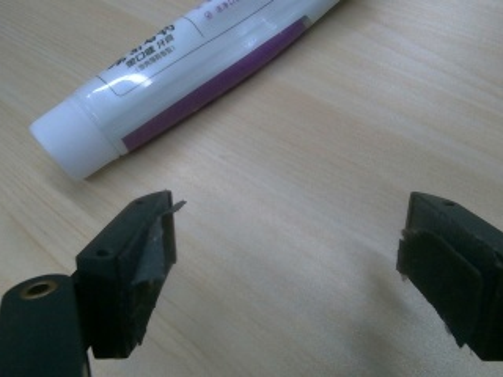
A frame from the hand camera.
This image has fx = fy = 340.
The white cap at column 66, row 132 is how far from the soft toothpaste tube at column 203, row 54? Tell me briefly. The distance is about 2.4 inches.
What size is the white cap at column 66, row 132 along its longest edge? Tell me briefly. Probably 1.1 inches.
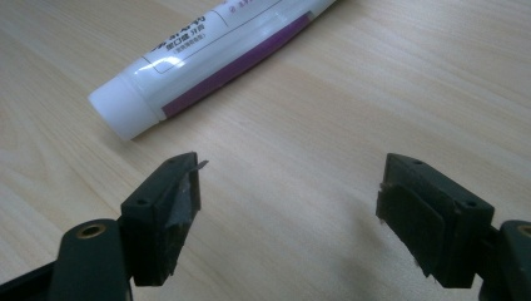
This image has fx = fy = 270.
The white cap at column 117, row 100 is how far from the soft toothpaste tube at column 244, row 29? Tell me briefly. The distance is about 2.9 inches.
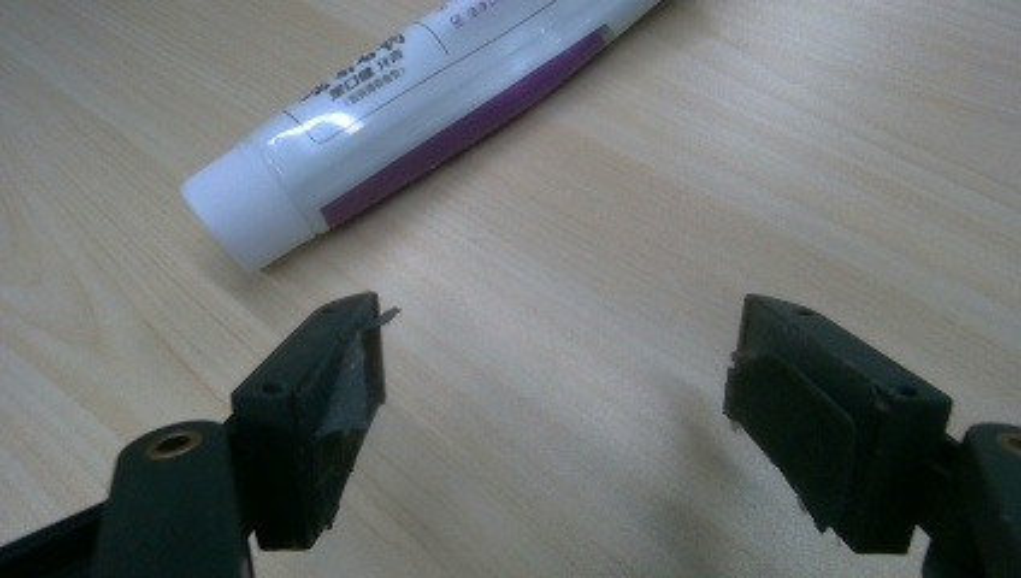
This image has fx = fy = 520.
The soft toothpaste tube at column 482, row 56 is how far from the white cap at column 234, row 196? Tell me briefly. The distance is about 3.0 inches.
